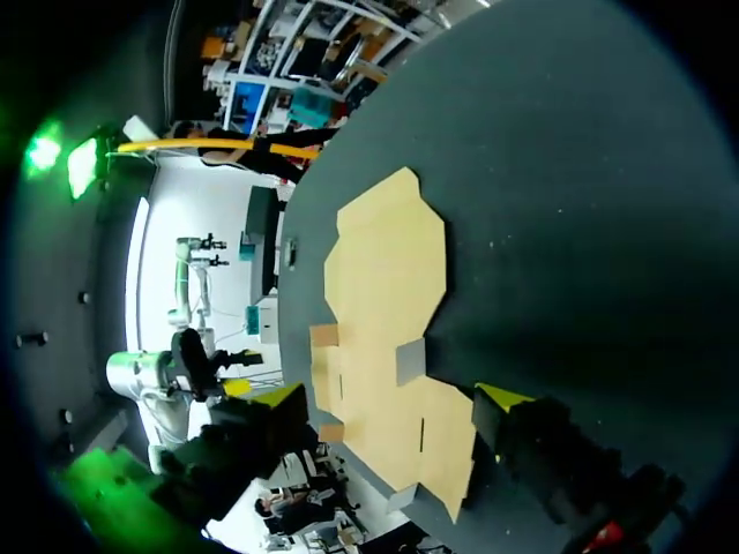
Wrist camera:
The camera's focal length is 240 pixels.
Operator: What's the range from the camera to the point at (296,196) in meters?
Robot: about 0.685 m
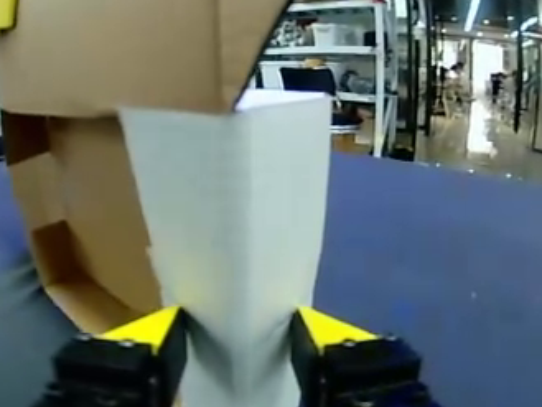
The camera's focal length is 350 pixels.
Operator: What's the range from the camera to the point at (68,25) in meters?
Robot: about 0.095 m
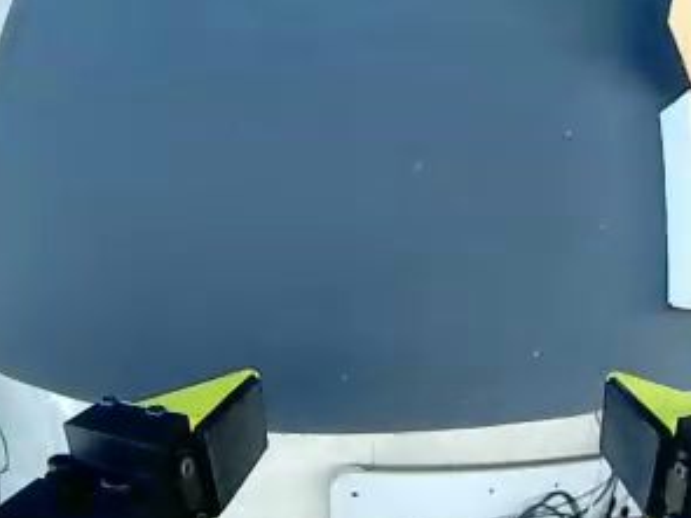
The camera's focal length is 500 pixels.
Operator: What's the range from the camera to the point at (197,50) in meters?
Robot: about 0.305 m
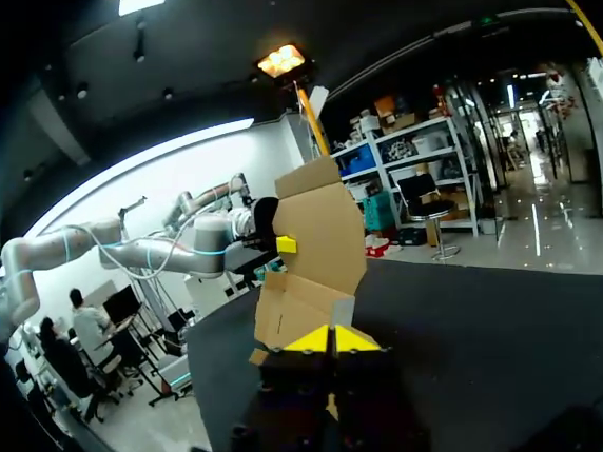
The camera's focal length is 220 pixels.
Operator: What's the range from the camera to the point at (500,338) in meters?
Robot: about 0.210 m
